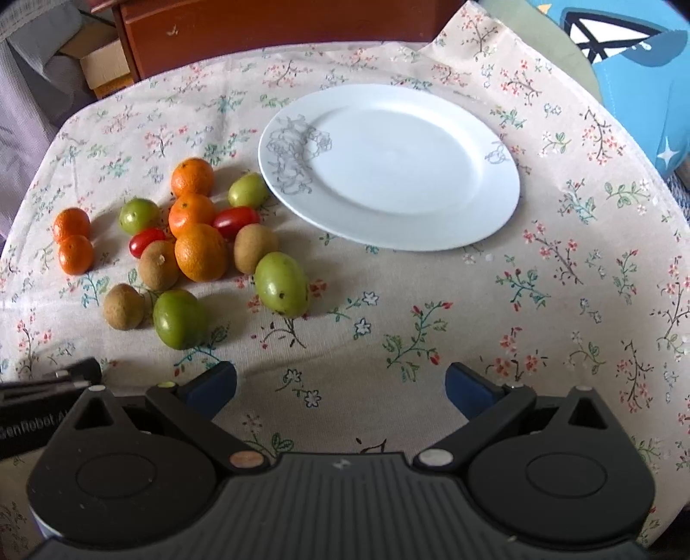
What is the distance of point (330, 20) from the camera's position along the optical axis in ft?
0.96

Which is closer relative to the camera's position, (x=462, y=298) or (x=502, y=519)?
(x=502, y=519)

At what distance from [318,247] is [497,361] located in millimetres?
128

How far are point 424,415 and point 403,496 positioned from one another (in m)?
0.11

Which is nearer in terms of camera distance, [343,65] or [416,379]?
[416,379]

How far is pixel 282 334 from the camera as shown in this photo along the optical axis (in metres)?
0.17

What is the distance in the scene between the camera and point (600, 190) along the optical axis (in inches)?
7.96

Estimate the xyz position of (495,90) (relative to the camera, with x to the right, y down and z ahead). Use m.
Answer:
(0.182, -0.235, 0.293)

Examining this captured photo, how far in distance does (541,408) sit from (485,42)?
1.355 ft

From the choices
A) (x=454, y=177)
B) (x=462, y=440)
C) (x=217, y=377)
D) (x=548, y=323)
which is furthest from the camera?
(x=454, y=177)

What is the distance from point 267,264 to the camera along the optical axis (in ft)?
0.54

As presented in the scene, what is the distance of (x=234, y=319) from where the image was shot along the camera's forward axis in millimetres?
174

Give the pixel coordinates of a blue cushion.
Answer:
(638, 55)

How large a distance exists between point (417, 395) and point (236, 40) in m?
0.42

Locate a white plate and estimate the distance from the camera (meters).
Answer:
[475,129], 0.247 meters

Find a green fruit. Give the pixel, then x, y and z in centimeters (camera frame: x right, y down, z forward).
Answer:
(248,189), at (-6.0, -6.6, 19.7)

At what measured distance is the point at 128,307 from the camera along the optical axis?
6.03 inches

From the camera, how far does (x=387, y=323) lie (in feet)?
0.58

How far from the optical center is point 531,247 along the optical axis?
0.674ft

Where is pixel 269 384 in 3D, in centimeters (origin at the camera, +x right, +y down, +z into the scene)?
(-3.7, 4.8, 15.8)
